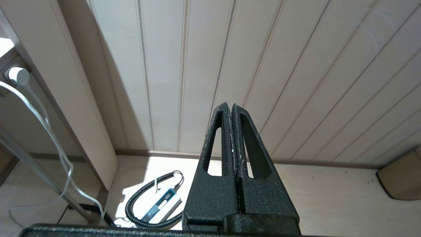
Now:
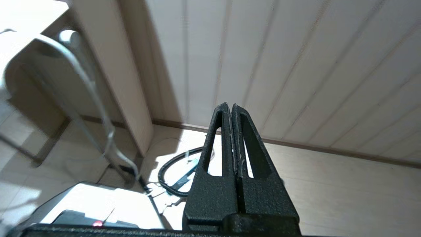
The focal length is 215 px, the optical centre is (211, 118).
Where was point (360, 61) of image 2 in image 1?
[305, 80]
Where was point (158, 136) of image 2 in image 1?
[123, 167]
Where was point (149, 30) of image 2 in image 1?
[106, 61]
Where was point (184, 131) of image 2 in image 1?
[151, 158]
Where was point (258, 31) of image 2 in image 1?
[214, 58]
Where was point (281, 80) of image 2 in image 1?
[240, 101]
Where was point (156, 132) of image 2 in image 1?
[121, 162]
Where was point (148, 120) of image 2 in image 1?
[111, 151]
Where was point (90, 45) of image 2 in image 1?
[42, 81]
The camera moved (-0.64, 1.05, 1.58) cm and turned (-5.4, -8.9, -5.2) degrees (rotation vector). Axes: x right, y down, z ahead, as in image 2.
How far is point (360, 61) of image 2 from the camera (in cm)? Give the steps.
In image 1: (305, 80)
Lens distortion: small
With the camera's turn undone = (305, 80) rotated by (5.4, 8.9, 5.2) degrees = (355, 66)
Disparity in x = 355 - 360 = -5 px, too small to triangulate
Depth by eye ≈ 59.2 cm
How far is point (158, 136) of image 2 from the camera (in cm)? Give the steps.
In image 1: (123, 167)
Lens distortion: small
With the camera's turn undone = (123, 167) rotated by (5.4, 8.9, 5.2) degrees = (158, 138)
Disparity in y = 138 - 136 = 2 px, too small to triangulate
Depth by eye ≈ 112.6 cm
